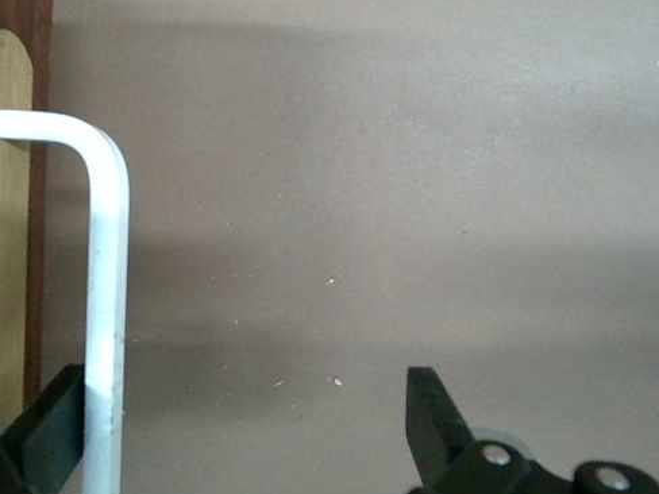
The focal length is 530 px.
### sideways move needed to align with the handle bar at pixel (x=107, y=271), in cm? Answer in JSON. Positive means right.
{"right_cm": -3.4}

